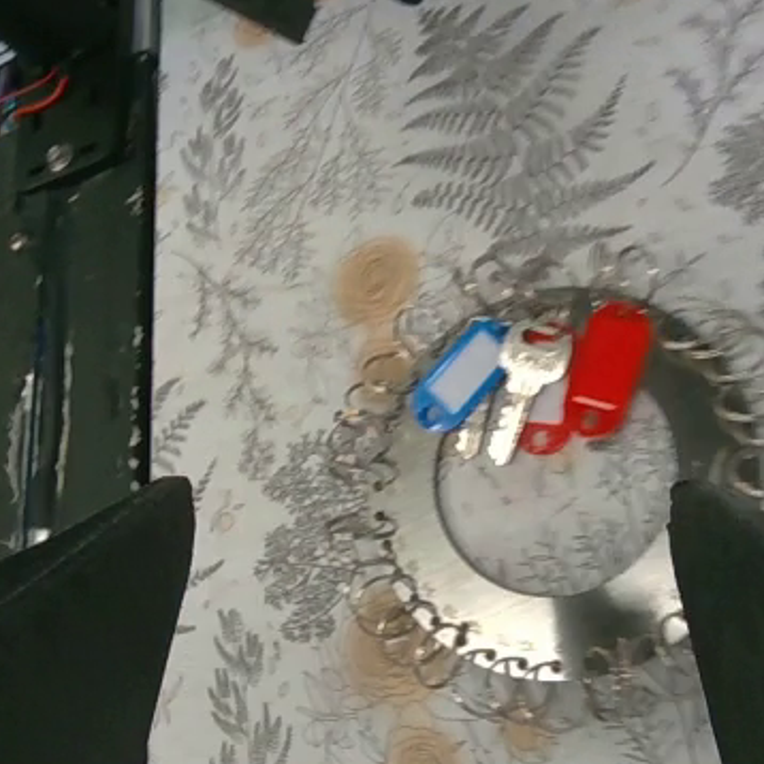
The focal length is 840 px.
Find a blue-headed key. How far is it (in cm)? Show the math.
Pixel: (466, 374)
Opposite edges: (422, 426), (507, 327)
Apparent size = √((507 - 422)² + (426 - 327)²) = 130 px
True size ≈ 4.9 cm
Depth = focal length × true size / apparent size = 840 × 4.9 / 130 = 31.7 cm
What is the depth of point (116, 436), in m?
0.376
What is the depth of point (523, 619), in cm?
28.3
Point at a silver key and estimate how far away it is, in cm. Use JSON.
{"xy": [534, 363], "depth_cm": 30.4}
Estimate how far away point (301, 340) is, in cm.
35.4
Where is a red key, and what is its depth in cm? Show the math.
Pixel: (619, 333)
Opposite edges: (583, 437), (628, 303)
Apparent size = √((628 - 583)² + (437 - 303)²) = 141 px
True size ≈ 5.0 cm
Depth = focal length × true size / apparent size = 840 × 5.0 / 141 = 29.8 cm
